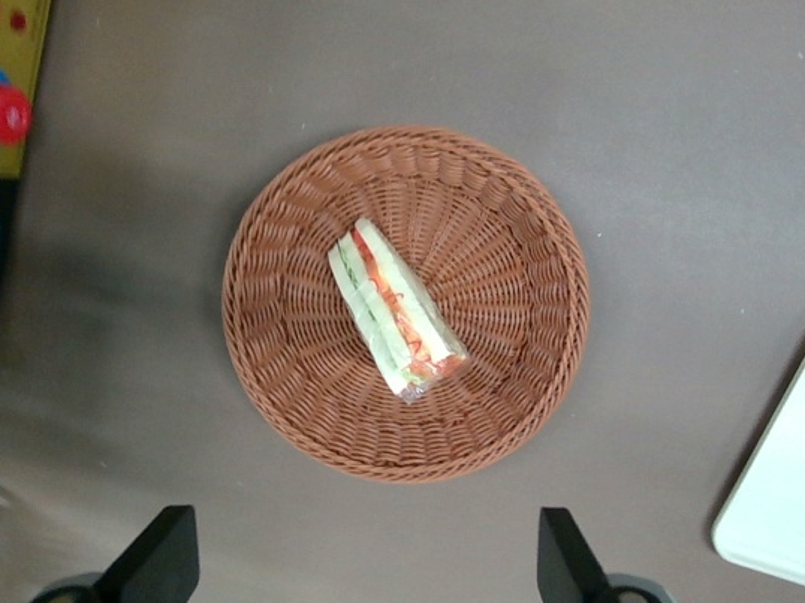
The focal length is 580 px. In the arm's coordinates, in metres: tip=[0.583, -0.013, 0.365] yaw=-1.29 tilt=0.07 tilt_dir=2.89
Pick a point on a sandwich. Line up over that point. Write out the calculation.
Sandwich: pixel (392, 323)
Spot straight below the gripper: (408, 324)
Gap right in the image ~ -0.012 m
Gap up in the image ~ -0.001 m
Image right, in the arm's axes = (cos(yaw), sin(yaw)) = (cos(-1.29), sin(-1.29)) = (0.277, -0.961)
Image up, in the arm's axes = (-sin(yaw), cos(yaw)) = (0.961, 0.277)
Move = gap right * image right + gap up * image up = -0.012 * (0.277, -0.961) + (-0.001) * (0.961, 0.277) = (-0.004, 0.011) m
Target = tip + move = (0.583, -0.013) + (-0.004, 0.011) = (0.579, -0.002) m
Distance to move = sqrt((-0.004)**2 + 0.011**2) = 0.012 m
Lined up to begin with (within 0.02 m)? 0.012 < 0.02, so yes
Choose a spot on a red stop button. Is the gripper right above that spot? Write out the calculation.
Red stop button: pixel (3, 114)
Spot straight below the gripper: (408, 324)
Gap right in the image ~ -0.284 m
Gap up in the image ~ 0.146 m
Image right, in the arm's axes = (cos(yaw), sin(yaw)) = (cos(-1.29), sin(-1.29)) = (0.277, -0.961)
Image up, in the arm's axes = (-sin(yaw), cos(yaw)) = (0.961, 0.277)
Move = gap right * image right + gap up * image up = -0.284 * (0.277, -0.961) + 0.146 * (0.961, 0.277) = (0.062, 0.313) m
Target = tip + move = (0.583, -0.013) + (0.062, 0.313) = (0.645, 0.300) m
Distance to move = sqrt(0.062**2 + 0.313**2) = 0.319 m
Lined up (within 0.02 m)? 0.319 >= 0.02, so no
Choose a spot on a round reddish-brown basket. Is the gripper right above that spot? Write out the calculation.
Round reddish-brown basket: pixel (277, 367)
Spot straight below the gripper: (408, 324)
Gap right in the image ~ -0.118 m
Gap up in the image ~ -0.056 m
Image right, in the arm's axes = (cos(yaw), sin(yaw)) = (cos(-1.29), sin(-1.29)) = (0.277, -0.961)
Image up, in the arm's axes = (-sin(yaw), cos(yaw)) = (0.961, 0.277)
Move = gap right * image right + gap up * image up = -0.118 * (0.277, -0.961) + (-0.056) * (0.961, 0.277) = (-0.087, 0.098) m
Target = tip + move = (0.583, -0.013) + (-0.087, 0.098) = (0.496, 0.085) m
Distance to move = sqrt((-0.087)**2 + 0.098**2) = 0.131 m
Lined up (within 0.02 m)? 0.131 >= 0.02, so no
